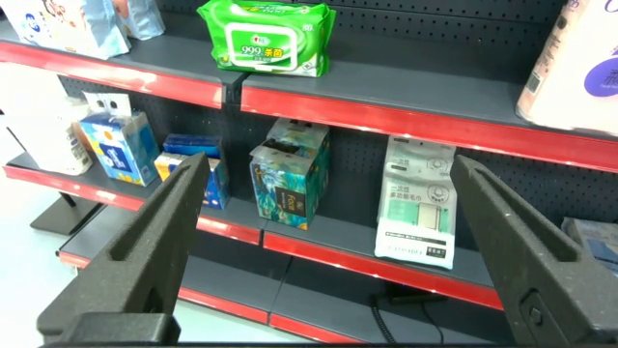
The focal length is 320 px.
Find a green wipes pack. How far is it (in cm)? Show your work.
Position in the image: (268, 38)
Edges: (208, 34), (329, 41)
Size in pixels = √((329 − 208)² + (41 − 34)²) = 121 px
Physical size ≈ 19.2 cm
Depth = focal length × physical size / size in pixels = 320 × 19.2 / 121 = 50.8 cm
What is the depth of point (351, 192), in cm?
85.6
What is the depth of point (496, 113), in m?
0.454
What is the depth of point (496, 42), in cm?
61.4
